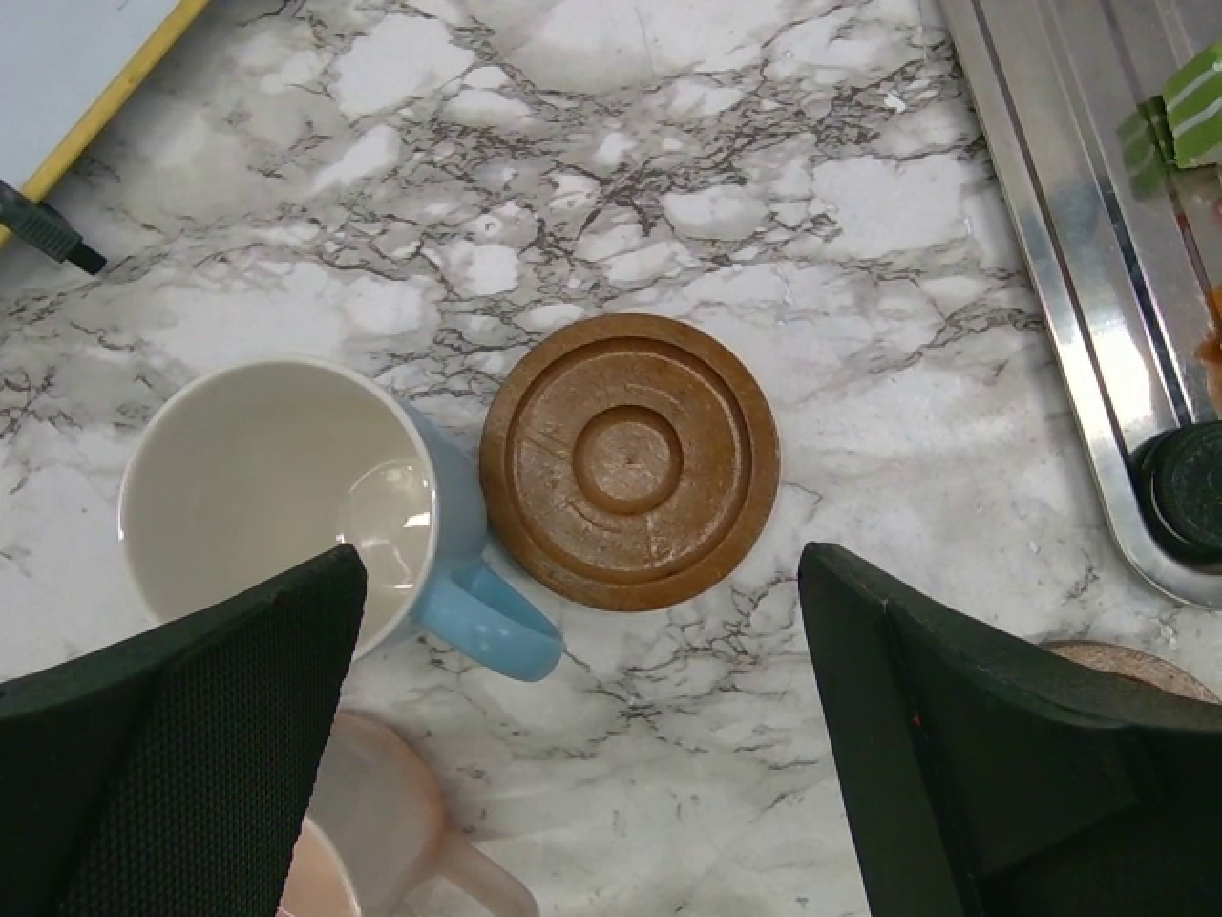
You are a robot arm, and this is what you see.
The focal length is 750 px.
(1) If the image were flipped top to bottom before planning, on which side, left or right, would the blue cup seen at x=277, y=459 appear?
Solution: left
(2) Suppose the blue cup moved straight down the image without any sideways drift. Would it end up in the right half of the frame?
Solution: no
